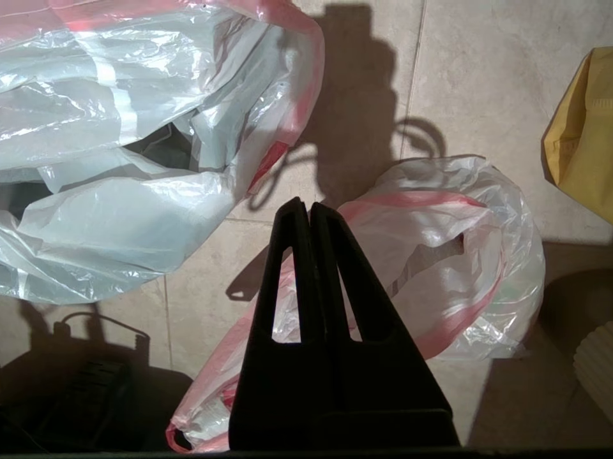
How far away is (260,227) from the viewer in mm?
544

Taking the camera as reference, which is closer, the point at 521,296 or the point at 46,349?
the point at 521,296

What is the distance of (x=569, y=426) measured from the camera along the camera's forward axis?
635 mm

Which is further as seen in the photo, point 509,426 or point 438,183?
point 509,426

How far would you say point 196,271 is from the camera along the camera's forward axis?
0.56m

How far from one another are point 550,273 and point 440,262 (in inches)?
8.48

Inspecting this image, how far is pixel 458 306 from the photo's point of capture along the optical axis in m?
0.40

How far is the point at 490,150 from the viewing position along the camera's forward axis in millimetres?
502

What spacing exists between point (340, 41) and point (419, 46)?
0.283ft

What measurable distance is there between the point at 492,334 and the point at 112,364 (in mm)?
527

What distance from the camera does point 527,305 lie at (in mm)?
490

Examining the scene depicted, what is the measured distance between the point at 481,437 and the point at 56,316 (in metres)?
0.68

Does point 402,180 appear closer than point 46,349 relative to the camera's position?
Yes

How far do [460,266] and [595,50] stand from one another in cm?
27.7

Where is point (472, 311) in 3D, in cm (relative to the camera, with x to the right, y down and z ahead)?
(15.4, 7.7, 39.9)

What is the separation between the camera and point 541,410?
62.9cm

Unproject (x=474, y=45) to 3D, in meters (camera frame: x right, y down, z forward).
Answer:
(0.182, -0.201, 0.462)

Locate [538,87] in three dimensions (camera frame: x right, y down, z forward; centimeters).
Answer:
(25.7, -15.9, 47.6)

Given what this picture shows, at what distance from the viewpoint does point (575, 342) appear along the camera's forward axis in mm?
508

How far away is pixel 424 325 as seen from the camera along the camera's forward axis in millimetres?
399

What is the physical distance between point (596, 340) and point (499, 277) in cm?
15.8
